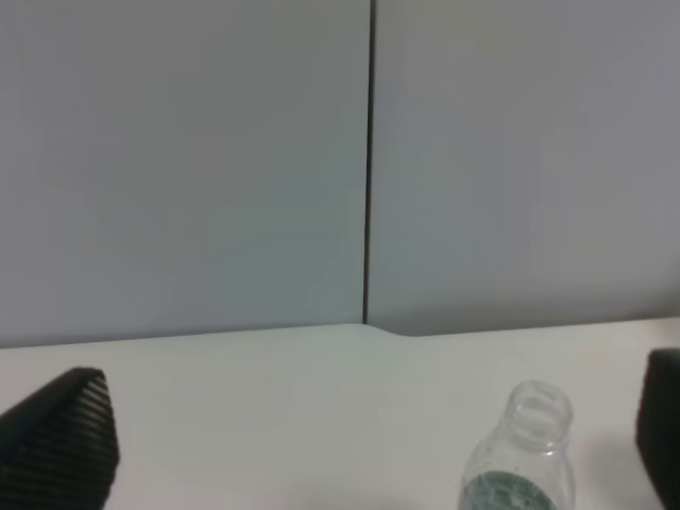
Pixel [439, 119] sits 505 mm from the camera.
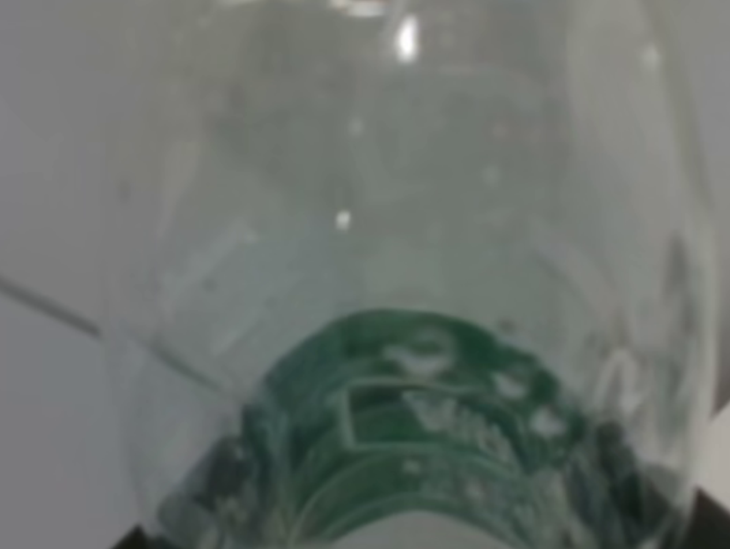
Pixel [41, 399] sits 355 mm from the camera.
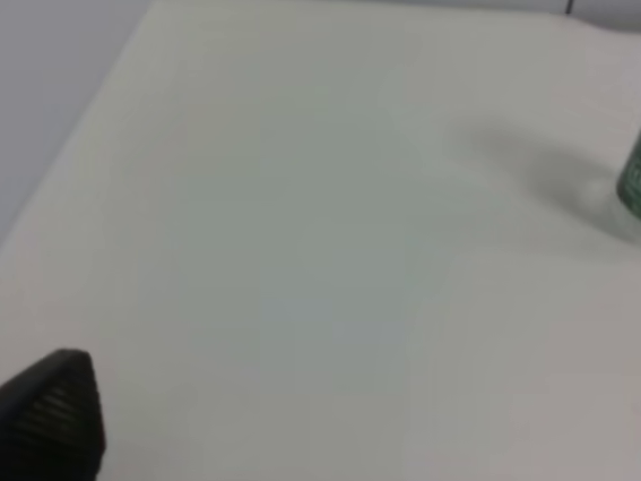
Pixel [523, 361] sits 397 mm from the camera.
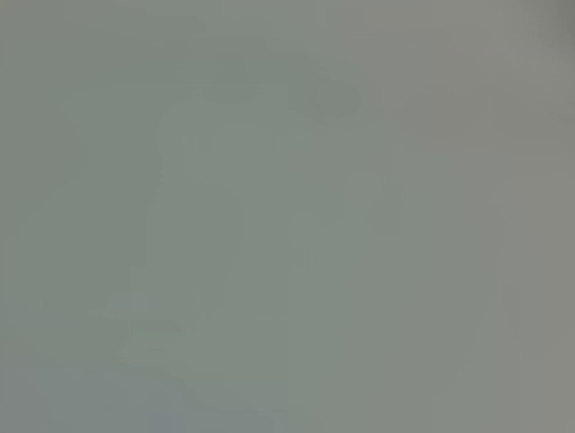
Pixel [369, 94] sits 474 mm from the camera.
